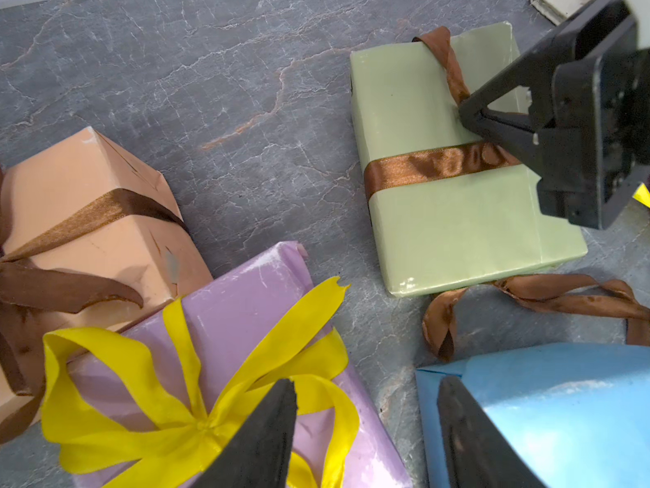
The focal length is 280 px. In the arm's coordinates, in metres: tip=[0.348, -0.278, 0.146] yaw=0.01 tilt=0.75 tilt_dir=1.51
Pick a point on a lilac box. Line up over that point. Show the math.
Lilac box: pixel (241, 294)
Spot straight below the gripper: (354, 370)
Error right in the image ≈ -0.062 m
Error up in the image ≈ 0.037 m
Image right, in the arm's axes = (cos(yaw), sin(yaw)) = (cos(0.01), sin(0.01)) = (1.000, 0.010)
Image up, in the arm's axes = (-sin(yaw), cos(yaw)) = (-0.010, 1.000)
Move = error right × image right + error up × image up = -0.062 × (1.000, 0.010) + 0.037 × (-0.010, 1.000) = (-0.062, 0.036) m
Goal = tip + move = (0.348, -0.278) + (-0.062, 0.036) = (0.286, -0.242) m
Distance to move = √((-0.062)² + 0.036²) = 0.072 m
Lined up before the move (within 0.02 m)? 0.072 ≥ 0.02, so no
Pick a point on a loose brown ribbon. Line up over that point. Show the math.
Loose brown ribbon: pixel (561, 298)
Spot straight below the gripper: (354, 370)
Error right in the image ≈ 0.178 m
Error up in the image ≈ 0.040 m
Image right, in the arm's axes = (cos(yaw), sin(yaw)) = (cos(0.01), sin(0.01)) = (1.000, 0.010)
Image up, in the arm's axes = (-sin(yaw), cos(yaw)) = (-0.010, 1.000)
Move = error right × image right + error up × image up = 0.178 × (1.000, 0.010) + 0.040 × (-0.010, 1.000) = (0.178, 0.042) m
Goal = tip + move = (0.348, -0.278) + (0.178, 0.042) = (0.526, -0.236) m
Distance to move = √(0.178² + 0.042²) = 0.183 m
Lined up before the move (within 0.02 m)? 0.183 ≥ 0.02, so no
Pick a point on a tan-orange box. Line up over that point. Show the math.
Tan-orange box: pixel (89, 195)
Spot straight below the gripper: (354, 370)
Error right in the image ≈ -0.162 m
Error up in the image ≈ 0.093 m
Image right, in the arm's axes = (cos(yaw), sin(yaw)) = (cos(0.01), sin(0.01)) = (1.000, 0.010)
Image up, in the arm's axes = (-sin(yaw), cos(yaw)) = (-0.010, 1.000)
Move = error right × image right + error up × image up = -0.162 × (1.000, 0.010) + 0.093 × (-0.010, 1.000) = (-0.163, 0.091) m
Goal = tip + move = (0.348, -0.278) + (-0.163, 0.091) = (0.185, -0.187) m
Distance to move = √((-0.163)² + 0.091²) = 0.187 m
Lined up before the move (within 0.02 m)? 0.187 ≥ 0.02, so no
